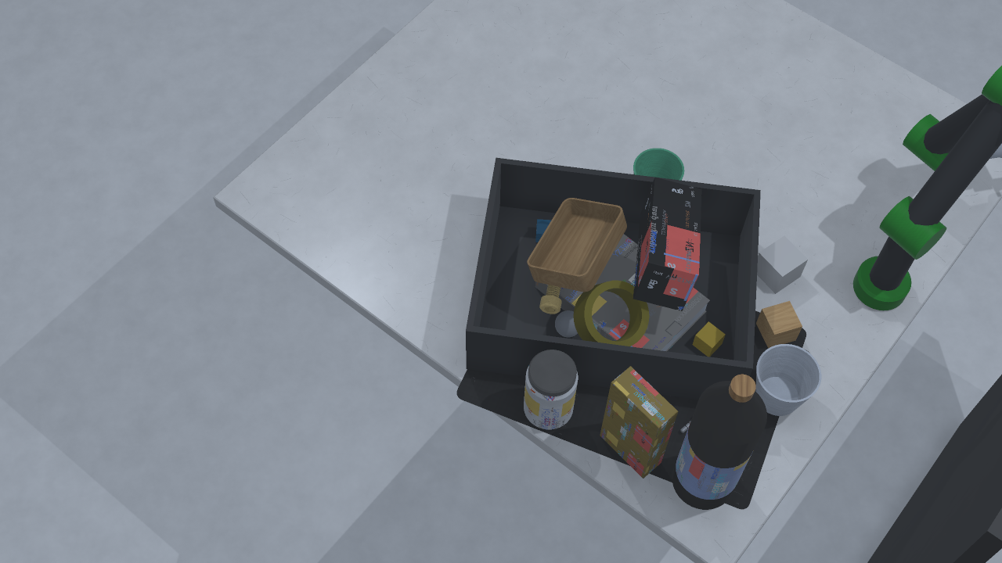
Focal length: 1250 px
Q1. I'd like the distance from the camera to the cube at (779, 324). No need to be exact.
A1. 1.8 meters.

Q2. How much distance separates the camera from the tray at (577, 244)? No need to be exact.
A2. 1.9 meters.

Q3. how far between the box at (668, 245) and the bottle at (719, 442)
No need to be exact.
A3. 0.3 meters.

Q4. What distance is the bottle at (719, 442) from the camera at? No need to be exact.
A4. 1.5 meters.

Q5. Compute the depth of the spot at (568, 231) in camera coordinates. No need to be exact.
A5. 1.9 meters.

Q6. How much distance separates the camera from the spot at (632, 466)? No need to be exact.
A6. 1.8 meters.

